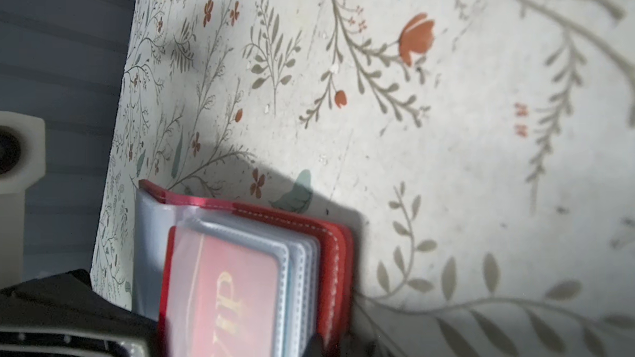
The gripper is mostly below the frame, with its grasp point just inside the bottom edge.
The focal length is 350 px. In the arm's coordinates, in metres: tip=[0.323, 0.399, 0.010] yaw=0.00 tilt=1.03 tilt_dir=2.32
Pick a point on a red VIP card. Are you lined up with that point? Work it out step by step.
Red VIP card: pixel (219, 290)
Where the gripper would land if lowered vertically: (340, 356)
Offset right in the image ≈ -0.033 m
Offset up in the image ≈ 0.014 m
Image right, in the arm's axes = (cos(yaw), sin(yaw)) = (cos(0.00), sin(0.00)) = (1.000, 0.000)
Image up, in the arm's axes = (-sin(yaw), cos(yaw)) = (0.000, 1.000)
Move = offset right · image right + offset up · image up = -0.033 · (1.000, 0.000) + 0.014 · (0.000, 1.000) = (-0.033, 0.014) m
Target = tip + move = (0.323, 0.399) + (-0.033, 0.014) = (0.290, 0.413) m
Length of the move = √((-0.033)² + 0.014²) = 0.036 m
Lined up (within 0.02 m)? 0.036 ≥ 0.02, so no
